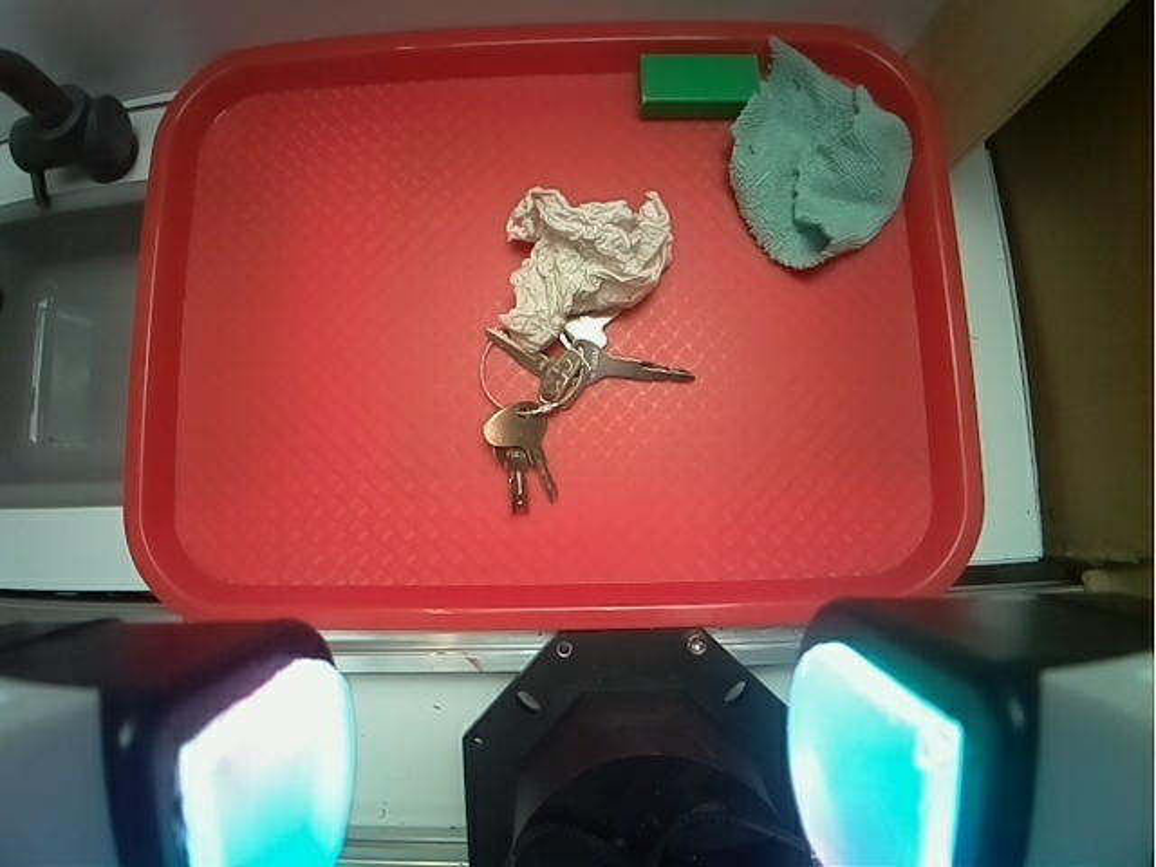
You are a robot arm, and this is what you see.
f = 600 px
Find the true width of the green sponge block at (699, 85). Use millimetres.

Best guess: 35 mm.

Report the depth value at the white paper wad at (587, 262). Use millimetres.

Maybe 275 mm.

wondering how long the green sponge block at (699, 85) is
Use millimetres.

I'd guess 61 mm.

